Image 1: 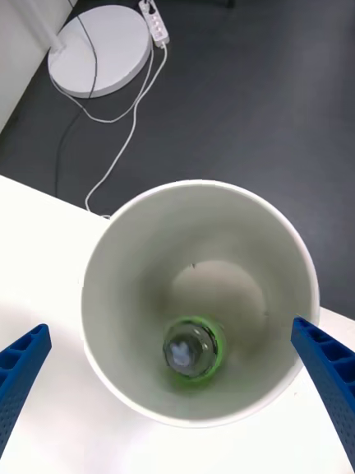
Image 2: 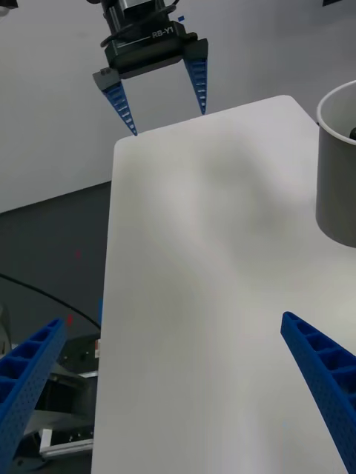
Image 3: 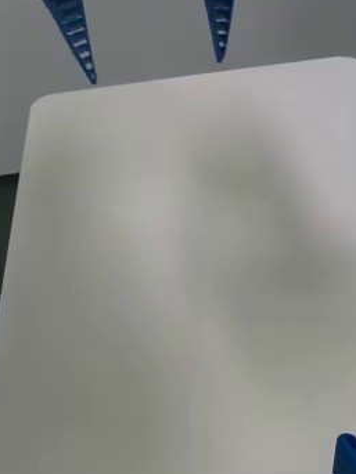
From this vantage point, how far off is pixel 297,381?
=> 55 cm.
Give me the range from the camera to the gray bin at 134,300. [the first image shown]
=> 40 cm.
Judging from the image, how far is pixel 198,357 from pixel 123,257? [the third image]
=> 18 cm.
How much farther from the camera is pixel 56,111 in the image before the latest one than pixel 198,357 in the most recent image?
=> 112 cm.
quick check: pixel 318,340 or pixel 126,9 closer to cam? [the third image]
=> Pixel 318,340.
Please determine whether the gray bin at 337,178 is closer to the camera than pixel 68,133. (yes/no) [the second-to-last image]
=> Yes.
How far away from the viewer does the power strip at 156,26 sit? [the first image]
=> 162 cm.
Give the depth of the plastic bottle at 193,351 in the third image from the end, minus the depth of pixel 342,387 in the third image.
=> -26 cm.
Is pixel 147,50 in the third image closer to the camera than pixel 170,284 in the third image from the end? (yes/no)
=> No.
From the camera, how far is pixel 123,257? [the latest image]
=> 69 cm.
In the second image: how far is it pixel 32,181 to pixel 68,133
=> 47 cm.
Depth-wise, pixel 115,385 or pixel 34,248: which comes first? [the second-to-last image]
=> Pixel 115,385.
